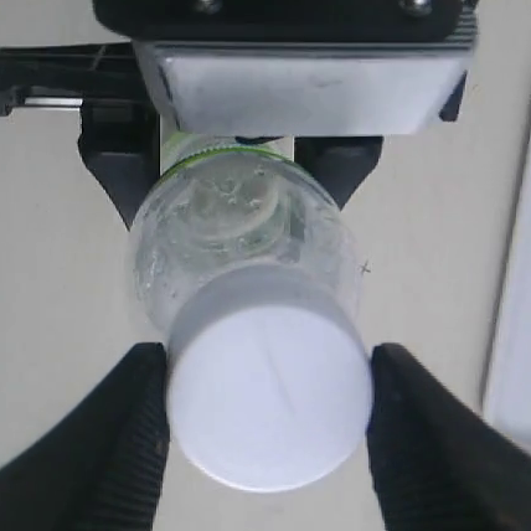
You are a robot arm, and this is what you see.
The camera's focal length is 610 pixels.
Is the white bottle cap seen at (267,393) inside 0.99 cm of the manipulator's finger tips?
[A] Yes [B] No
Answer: [B] No
